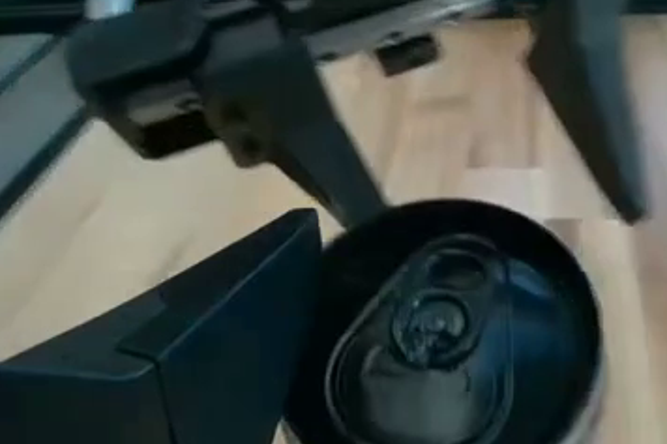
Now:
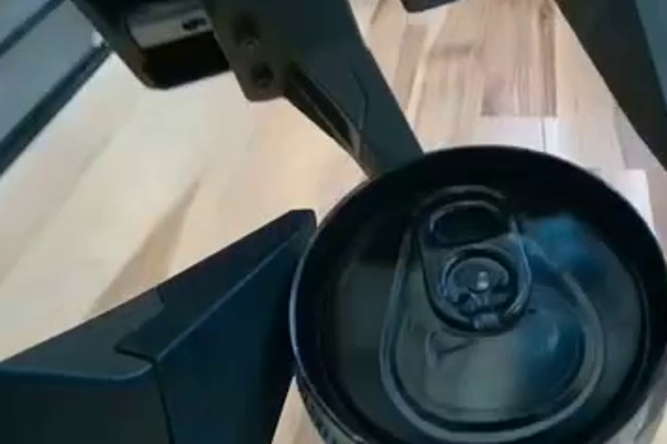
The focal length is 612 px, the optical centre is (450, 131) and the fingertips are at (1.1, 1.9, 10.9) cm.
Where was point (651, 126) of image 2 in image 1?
[610, 184]
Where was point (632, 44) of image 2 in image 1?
[588, 110]
